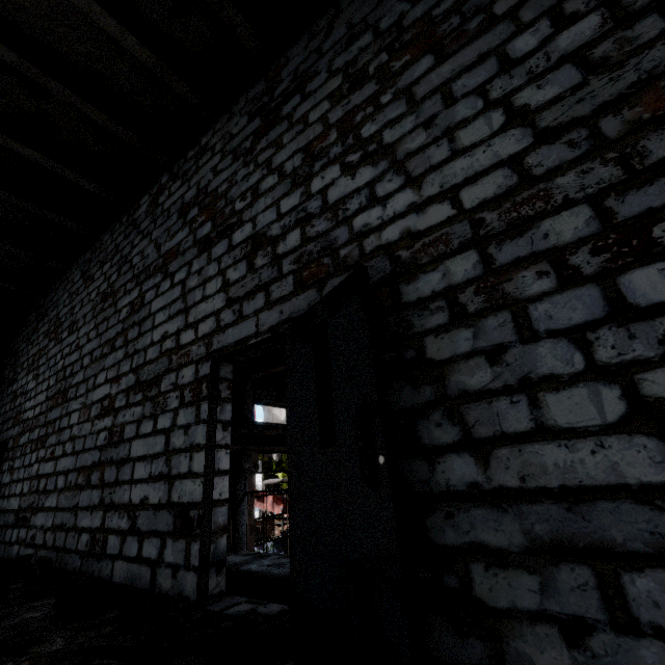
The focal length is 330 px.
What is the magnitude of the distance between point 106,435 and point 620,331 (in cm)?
574

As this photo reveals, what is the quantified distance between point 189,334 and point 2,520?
630 centimetres

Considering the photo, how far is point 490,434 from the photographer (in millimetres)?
1850

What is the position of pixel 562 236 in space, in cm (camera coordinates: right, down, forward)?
(132, -55, 190)

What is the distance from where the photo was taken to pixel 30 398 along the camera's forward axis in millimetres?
7512

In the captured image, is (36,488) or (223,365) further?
(36,488)

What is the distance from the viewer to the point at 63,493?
16.6 feet

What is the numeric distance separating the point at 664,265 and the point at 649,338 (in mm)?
368

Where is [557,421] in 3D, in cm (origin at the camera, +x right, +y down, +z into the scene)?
(114, 45, 169)

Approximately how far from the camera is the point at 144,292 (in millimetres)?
5258

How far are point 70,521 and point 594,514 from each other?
6092 mm

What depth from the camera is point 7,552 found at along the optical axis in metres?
5.79

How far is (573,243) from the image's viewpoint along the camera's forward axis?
6.10ft

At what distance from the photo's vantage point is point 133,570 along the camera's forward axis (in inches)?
137

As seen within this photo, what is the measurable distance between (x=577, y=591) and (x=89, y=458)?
5.74 meters

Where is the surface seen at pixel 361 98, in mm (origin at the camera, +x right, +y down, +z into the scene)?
(286, -2345, 3328)

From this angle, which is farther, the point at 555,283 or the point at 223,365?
the point at 223,365

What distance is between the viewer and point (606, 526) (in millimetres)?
1482

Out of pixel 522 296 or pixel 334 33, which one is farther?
pixel 334 33

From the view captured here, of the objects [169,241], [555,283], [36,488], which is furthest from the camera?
[36,488]

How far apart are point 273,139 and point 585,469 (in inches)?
174

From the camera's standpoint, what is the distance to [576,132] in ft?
6.59

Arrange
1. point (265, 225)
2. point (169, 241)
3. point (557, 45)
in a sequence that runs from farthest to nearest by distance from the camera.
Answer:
1. point (169, 241)
2. point (265, 225)
3. point (557, 45)
